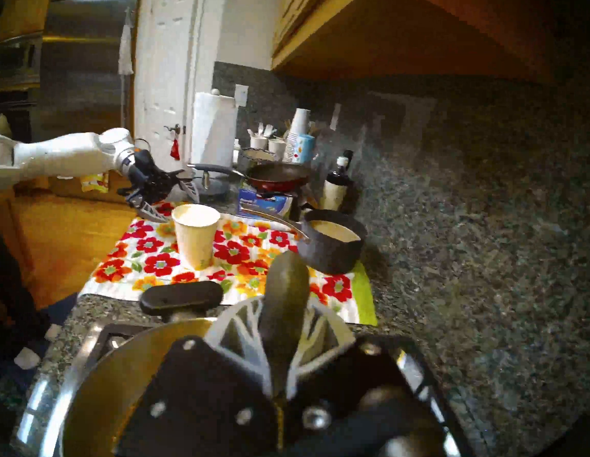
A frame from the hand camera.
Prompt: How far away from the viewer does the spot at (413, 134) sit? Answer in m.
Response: Approx. 0.568 m

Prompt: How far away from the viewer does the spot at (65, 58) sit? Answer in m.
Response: Approx. 1.499 m

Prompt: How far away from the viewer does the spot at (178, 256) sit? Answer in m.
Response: Approx. 0.499 m

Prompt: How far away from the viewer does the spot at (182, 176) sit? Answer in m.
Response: Approx. 0.540 m

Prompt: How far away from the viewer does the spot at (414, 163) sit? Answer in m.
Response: Approx. 0.559 m

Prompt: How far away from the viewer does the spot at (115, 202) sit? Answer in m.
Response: Approx. 2.168 m

